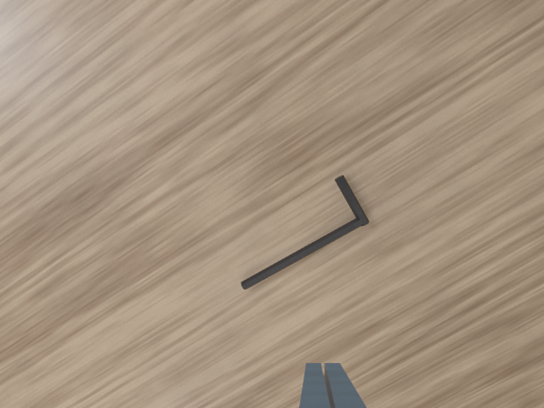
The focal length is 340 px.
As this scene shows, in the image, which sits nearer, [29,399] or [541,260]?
[541,260]

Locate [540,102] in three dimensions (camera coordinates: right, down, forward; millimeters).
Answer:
(150, -57, 192)

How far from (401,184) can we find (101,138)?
0.587 ft

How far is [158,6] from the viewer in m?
0.190

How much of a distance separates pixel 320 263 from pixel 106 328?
14.5cm

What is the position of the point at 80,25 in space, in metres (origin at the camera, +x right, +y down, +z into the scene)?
(-0.108, -0.101, 0.193)

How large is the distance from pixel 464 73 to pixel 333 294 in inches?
5.82

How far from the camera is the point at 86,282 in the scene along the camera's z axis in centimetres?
21.8

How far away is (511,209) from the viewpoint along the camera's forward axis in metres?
0.202

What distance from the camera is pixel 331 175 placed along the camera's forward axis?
20.2 cm

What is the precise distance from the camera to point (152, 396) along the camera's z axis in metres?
0.230

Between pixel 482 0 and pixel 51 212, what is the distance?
27.5cm

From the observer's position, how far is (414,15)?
0.612 ft

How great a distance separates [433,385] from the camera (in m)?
0.222

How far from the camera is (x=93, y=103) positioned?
20.0 cm
